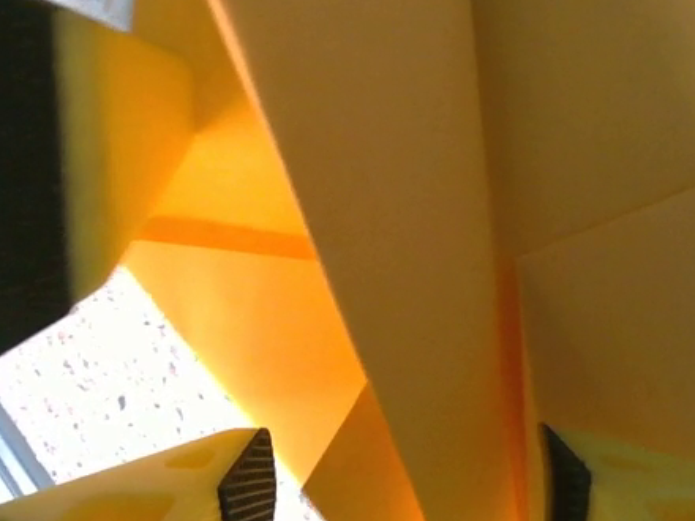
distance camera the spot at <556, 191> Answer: about 0.092 m
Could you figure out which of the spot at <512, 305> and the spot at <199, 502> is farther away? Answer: the spot at <512, 305>
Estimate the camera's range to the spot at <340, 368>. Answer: about 0.127 m
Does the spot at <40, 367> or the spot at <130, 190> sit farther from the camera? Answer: the spot at <40, 367>
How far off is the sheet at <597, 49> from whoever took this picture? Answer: about 0.084 m
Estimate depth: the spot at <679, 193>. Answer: about 0.081 m
